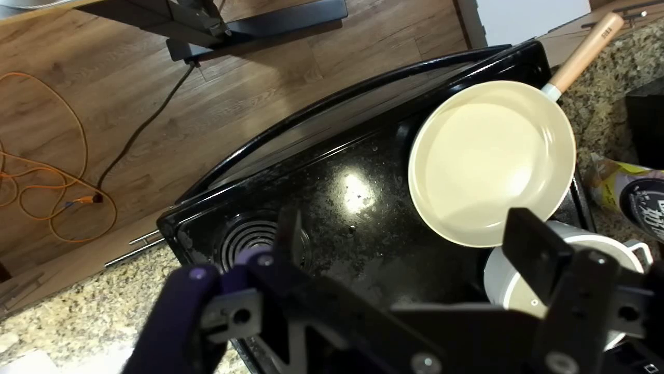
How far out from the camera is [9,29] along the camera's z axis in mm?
1352

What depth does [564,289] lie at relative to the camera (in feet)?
0.312

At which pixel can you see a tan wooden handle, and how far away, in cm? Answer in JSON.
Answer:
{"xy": [581, 59], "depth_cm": 61.3}

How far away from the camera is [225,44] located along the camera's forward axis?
1340 mm

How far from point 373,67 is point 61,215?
1383 mm

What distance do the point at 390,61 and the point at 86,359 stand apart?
4.288 feet

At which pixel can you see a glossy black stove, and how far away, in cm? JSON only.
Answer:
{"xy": [374, 250], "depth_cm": 73.4}

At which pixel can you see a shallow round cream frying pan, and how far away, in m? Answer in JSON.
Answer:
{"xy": [482, 151], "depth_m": 0.682}

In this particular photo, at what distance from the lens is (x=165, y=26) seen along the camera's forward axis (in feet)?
3.013

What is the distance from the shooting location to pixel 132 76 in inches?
55.88

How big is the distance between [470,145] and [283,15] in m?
0.931

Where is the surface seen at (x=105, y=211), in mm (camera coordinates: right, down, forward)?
(-932, 97, 1548)

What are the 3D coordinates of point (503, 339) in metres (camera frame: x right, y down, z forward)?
(0.038, 0.034, 0.086)

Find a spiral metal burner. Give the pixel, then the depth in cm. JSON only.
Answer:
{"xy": [246, 229], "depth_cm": 69.8}

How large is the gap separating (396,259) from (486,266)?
0.569 feet

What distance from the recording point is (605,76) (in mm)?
733

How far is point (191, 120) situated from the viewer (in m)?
1.475

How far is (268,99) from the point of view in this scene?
147.0 centimetres

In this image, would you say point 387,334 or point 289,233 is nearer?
point 387,334

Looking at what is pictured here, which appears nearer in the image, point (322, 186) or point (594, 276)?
point (594, 276)

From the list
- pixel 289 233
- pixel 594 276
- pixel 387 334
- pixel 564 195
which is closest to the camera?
pixel 387 334
